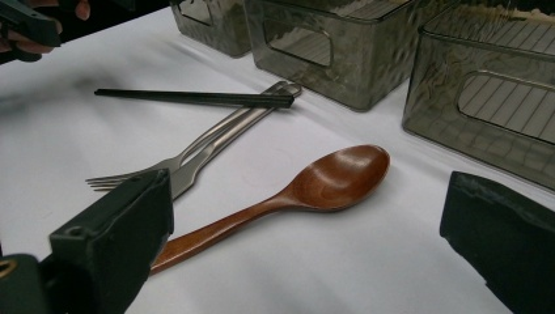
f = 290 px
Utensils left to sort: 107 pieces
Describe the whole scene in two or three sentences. A wooden spoon, a metal fork with another metal utensil beside it, and dark chopsticks lie on a white surface. Clear, smoky-tinted plastic bins stand behind them. Dark gripper jaws show at the lower left and right, and part of a hand with dark equipment is visible at the upper left.
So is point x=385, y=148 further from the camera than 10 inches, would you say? nope
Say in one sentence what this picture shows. The picture shows a robot or hand-held gripper's view of eating utensils on a table in front of see-through plastic bins.
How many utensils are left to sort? 107 pieces
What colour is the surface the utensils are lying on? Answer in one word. White
